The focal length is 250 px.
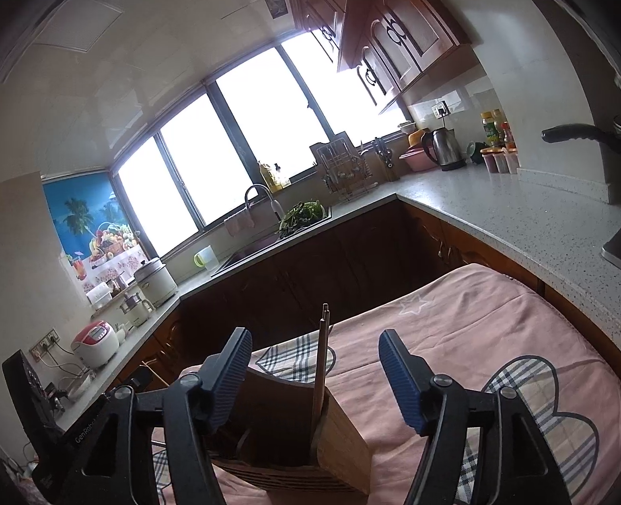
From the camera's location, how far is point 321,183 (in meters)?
1.644

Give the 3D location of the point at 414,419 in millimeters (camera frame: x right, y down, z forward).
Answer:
(36, 58, 65)

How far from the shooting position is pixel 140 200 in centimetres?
198.1

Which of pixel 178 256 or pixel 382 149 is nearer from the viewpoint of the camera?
pixel 382 149

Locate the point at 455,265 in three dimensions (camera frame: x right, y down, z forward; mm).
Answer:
(474, 37, 701)

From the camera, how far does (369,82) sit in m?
1.242

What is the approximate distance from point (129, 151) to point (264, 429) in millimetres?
2648

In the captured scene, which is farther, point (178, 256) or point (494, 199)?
point (178, 256)

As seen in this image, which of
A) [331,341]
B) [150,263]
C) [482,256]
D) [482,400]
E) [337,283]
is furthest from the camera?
[150,263]

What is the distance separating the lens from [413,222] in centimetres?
101.5

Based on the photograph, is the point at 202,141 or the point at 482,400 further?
the point at 202,141

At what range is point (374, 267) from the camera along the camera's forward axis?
1244 millimetres

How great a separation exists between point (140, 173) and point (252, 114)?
1249 millimetres

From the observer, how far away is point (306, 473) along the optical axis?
0.437 ft

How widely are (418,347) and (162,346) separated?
4.280ft

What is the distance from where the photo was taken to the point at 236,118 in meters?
1.737

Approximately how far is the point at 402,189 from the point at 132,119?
2154 millimetres

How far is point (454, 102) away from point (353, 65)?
0.760 m

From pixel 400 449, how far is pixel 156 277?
1.716 m

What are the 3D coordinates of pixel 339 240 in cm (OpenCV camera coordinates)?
(14.2, -5.9, 121.3)

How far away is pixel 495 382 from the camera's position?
0.645 feet

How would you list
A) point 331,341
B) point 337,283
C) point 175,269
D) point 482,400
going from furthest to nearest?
point 175,269
point 337,283
point 331,341
point 482,400

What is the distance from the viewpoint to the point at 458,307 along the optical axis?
1.144ft
